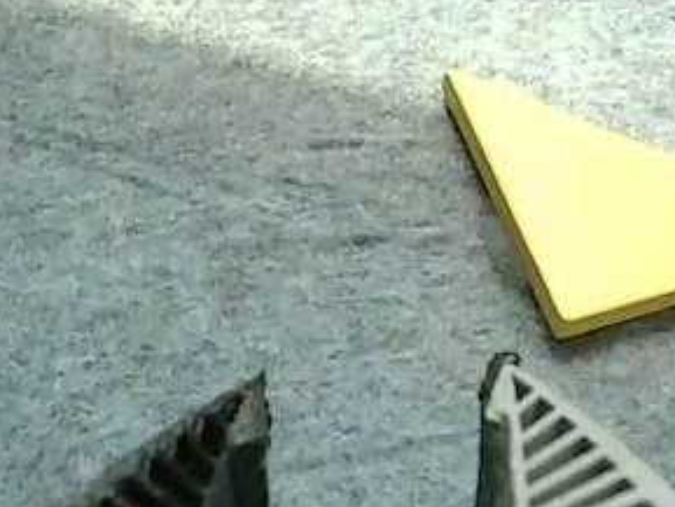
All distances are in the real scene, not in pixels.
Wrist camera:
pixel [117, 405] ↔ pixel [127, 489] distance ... 0.10 m
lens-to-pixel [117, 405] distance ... 0.21 m
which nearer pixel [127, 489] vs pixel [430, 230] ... pixel [127, 489]
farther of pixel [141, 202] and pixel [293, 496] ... pixel [141, 202]
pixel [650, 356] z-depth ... 0.22 m
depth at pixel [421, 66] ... 0.25 m
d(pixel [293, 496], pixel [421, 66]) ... 0.11 m
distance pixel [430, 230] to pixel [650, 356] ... 0.05 m
